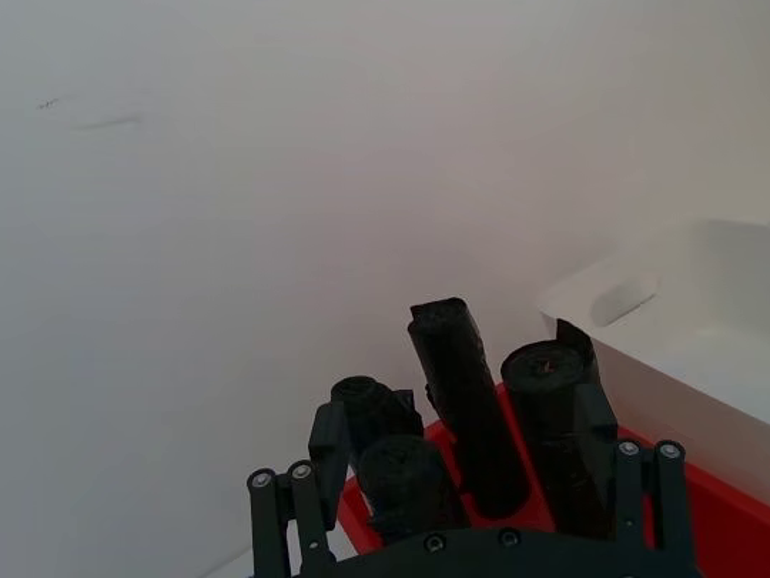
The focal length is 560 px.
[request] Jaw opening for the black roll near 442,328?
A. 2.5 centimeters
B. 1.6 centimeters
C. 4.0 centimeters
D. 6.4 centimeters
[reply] C. 4.0 centimeters
